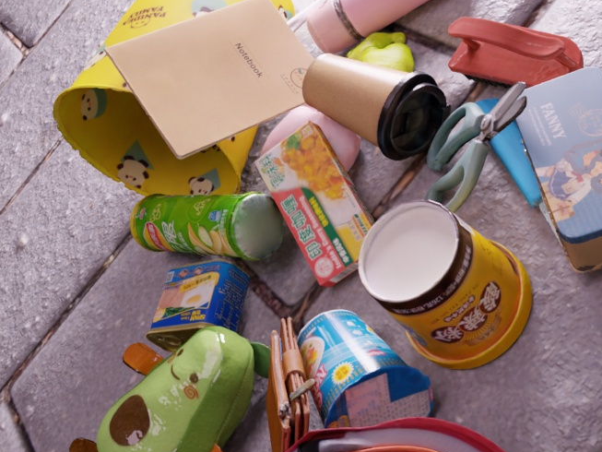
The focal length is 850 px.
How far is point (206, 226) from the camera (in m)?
0.91
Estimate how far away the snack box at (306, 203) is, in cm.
86.3
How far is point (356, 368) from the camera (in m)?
0.68
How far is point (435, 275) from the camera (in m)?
0.65
